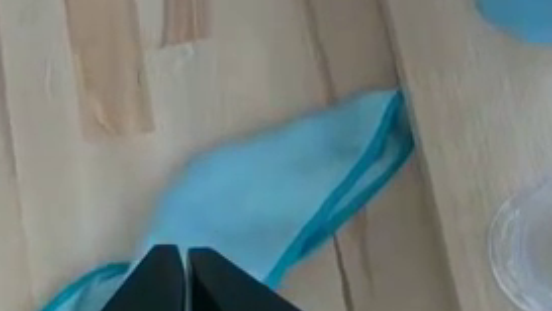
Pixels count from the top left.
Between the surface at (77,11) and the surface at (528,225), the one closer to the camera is the surface at (528,225).
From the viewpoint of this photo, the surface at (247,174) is 364 mm away.
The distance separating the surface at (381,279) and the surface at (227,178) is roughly 99 mm.
